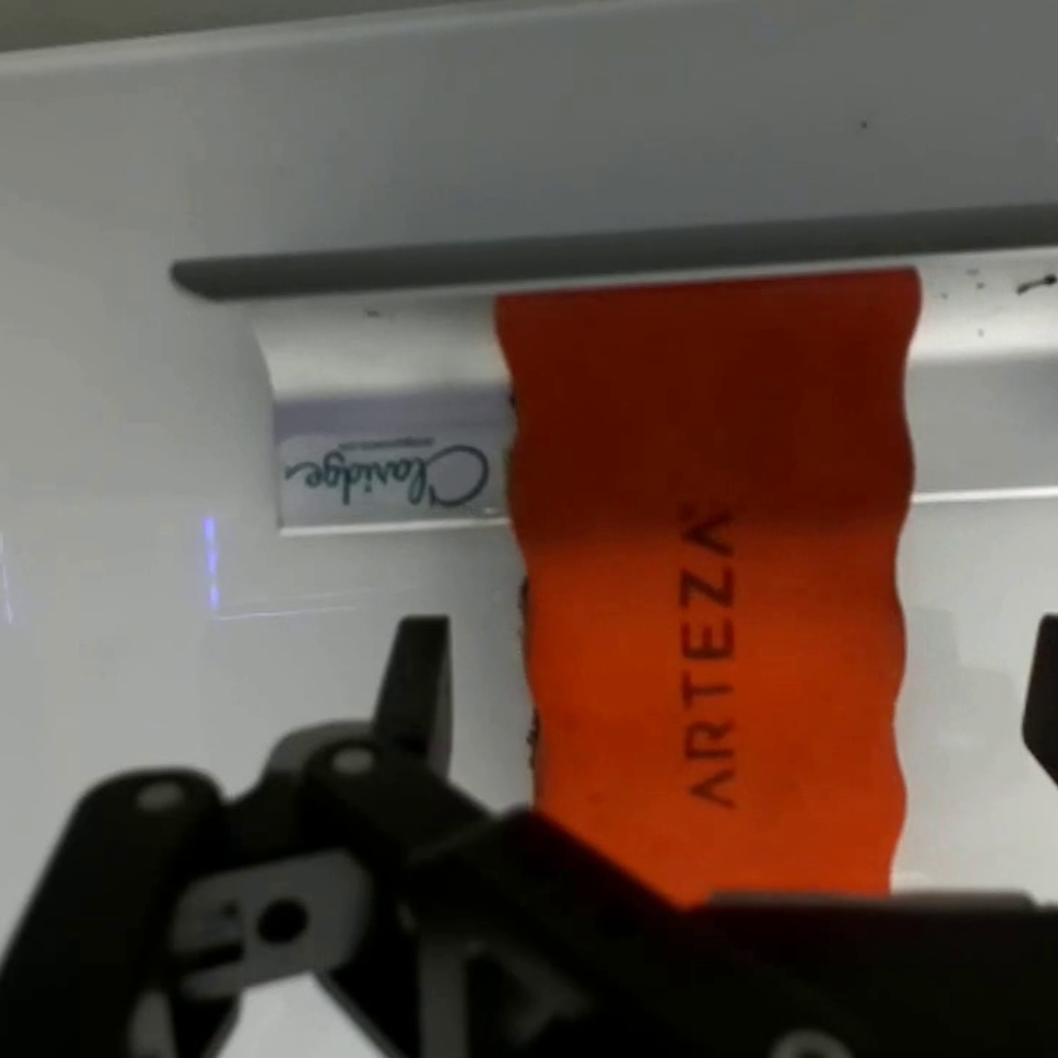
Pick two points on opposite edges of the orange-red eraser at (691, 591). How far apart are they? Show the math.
True size ≈ 5.0 cm
Opposite edges: (525, 601), (895, 580)
Size in pixels = √((895 − 525)² + (601 − 580)²) = 371 px
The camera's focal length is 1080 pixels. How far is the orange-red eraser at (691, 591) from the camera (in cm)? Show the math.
Distance = focal length × true size ÷ size in pixels = 1080 × 5.0 ÷ 371 = 14.6 cm
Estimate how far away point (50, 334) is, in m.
0.209
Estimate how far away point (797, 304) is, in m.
0.140
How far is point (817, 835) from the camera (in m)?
0.155
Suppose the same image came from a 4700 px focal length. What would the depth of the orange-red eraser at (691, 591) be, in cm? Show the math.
Distance = focal length × true size ÷ size in pixels = 4700 × 5.0 ÷ 371 = 63.3 cm
